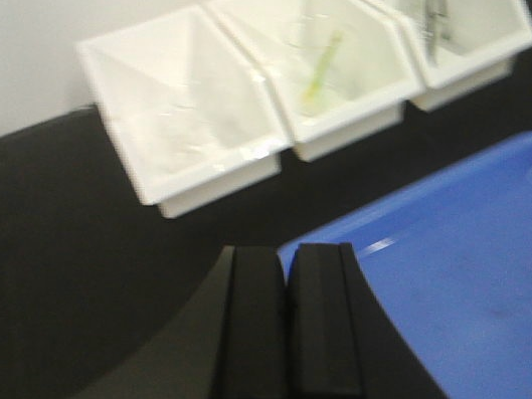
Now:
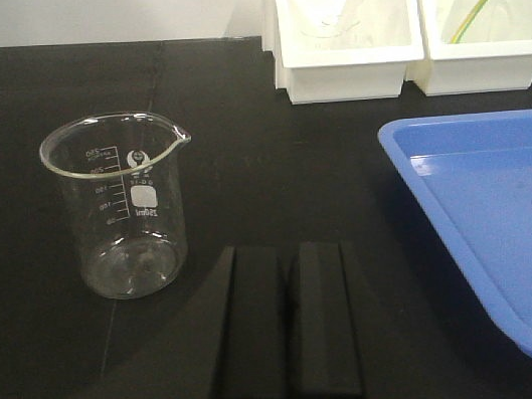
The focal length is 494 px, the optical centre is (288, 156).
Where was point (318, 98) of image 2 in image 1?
[193, 205]
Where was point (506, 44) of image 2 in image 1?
[366, 101]
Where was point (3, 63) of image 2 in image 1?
out of view
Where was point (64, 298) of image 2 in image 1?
out of view
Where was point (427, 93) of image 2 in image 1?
[306, 160]
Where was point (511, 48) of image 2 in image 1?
[372, 104]
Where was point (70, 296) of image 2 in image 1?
out of view
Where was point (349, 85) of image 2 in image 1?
[222, 184]
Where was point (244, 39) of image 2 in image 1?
[94, 110]
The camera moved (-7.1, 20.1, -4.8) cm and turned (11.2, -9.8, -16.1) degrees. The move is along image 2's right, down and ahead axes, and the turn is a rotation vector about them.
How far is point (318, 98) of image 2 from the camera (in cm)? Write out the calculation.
Same point in image 1: (193, 205)
Lens distortion: small
Corrected for the turn = (193, 205) rotated by (-11.2, 9.8, 16.1) degrees = (252, 285)
Shift in y = 285 − 98 = 187 px
Pixels from centre = 285 − 156 = 129 px
Depth = (focal length × move down − pixels from centre × move ahead) ÷ shift = (494 × 20.1 − 129 × (-4.8)) ÷ 187 = (9929.4 − (-619.2)) ÷ 187 = 10548.6 ÷ 187 = 56.4 cm
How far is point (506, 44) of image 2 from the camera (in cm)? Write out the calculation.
Same point in image 1: (366, 101)
Lens distortion: small
Corrected for the turn = (366, 101) rotated by (-11.2, 9.8, 16.1) degrees = (454, 234)
Shift in y = 234 − 44 = 190 px
Pixels from centre = 234 − 156 = 78 px
Depth = (focal length × move down − pixels from centre × move ahead) ÷ shift = (494 × 20.1 − 78 × (-4.8)) ÷ 190 = (9929.4 − (-374.4)) ÷ 190 = 10303.8 ÷ 190 = 54.2 cm
